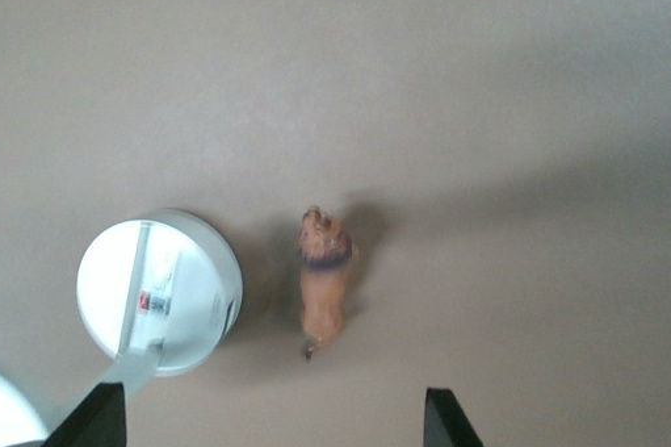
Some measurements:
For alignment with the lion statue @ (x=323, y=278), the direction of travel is right.
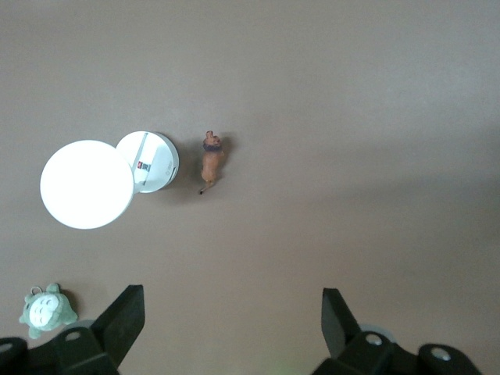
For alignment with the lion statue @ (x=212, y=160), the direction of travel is left.
